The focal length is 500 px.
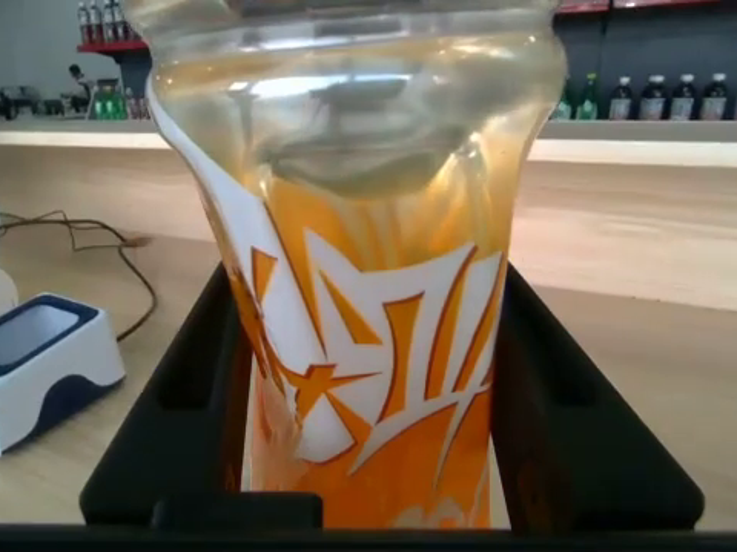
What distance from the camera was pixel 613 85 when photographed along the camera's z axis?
5.846 ft

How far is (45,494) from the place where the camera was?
29.6 centimetres

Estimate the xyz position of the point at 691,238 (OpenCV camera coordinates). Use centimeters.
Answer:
(28.6, -3.4, 47.5)

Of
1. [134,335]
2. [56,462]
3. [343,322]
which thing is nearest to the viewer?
[343,322]

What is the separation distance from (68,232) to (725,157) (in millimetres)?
835

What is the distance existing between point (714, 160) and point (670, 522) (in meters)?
0.392

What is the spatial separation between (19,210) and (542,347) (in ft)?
3.375

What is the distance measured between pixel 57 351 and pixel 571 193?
1.506 ft

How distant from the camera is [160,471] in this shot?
0.065 metres

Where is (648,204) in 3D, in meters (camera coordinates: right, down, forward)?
(0.249, -0.064, 0.474)

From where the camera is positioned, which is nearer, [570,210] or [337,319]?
[337,319]

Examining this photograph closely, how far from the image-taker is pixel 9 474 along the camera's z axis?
0.310 meters

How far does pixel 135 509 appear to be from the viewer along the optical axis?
0.199 feet

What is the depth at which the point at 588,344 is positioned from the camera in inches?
17.68

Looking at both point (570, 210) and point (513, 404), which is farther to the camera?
point (570, 210)

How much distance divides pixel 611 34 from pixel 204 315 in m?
2.003

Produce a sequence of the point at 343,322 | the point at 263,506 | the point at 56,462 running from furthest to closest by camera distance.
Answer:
the point at 56,462
the point at 343,322
the point at 263,506

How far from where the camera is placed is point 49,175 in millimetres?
801

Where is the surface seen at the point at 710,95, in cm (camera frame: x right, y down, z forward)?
(100.6, -53.6, 158.3)

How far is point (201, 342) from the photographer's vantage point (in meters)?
0.089

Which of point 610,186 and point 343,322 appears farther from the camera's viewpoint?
point 610,186

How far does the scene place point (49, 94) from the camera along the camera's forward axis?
355.1cm
